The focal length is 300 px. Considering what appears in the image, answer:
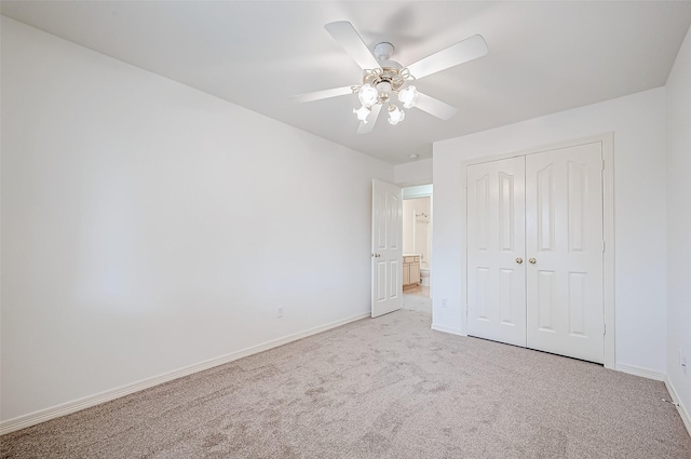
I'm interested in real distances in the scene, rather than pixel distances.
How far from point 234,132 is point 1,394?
2.37 m

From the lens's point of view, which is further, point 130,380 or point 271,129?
point 271,129

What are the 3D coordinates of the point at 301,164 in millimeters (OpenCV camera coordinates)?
(-511, -758, 3461)

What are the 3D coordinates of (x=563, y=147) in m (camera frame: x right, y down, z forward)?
(2.12, -0.80, 2.88)

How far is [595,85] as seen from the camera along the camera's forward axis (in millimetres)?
2391

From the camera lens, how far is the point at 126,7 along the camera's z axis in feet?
5.40

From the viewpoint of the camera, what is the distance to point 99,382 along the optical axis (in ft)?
6.67

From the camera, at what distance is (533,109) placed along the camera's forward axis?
2836 millimetres

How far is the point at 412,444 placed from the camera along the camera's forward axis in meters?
1.62

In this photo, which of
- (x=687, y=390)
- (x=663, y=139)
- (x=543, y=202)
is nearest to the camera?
(x=687, y=390)

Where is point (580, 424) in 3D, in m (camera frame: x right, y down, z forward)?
(1.43, 1.19, 1.80)

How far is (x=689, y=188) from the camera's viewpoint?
5.84 feet

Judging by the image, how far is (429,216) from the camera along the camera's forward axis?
8.23 m

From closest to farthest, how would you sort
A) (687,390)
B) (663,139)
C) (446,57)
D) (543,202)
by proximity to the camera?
(446,57) → (687,390) → (663,139) → (543,202)

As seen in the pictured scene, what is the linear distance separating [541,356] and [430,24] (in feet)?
9.85

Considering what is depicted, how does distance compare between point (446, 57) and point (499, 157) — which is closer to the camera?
point (446, 57)

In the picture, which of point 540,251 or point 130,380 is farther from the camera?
point 540,251

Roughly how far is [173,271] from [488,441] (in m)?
2.46

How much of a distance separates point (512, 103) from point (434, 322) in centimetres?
257

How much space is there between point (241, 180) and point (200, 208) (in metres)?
0.49

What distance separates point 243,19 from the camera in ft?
5.63

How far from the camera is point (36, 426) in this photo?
178cm

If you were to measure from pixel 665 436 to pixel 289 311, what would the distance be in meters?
2.93
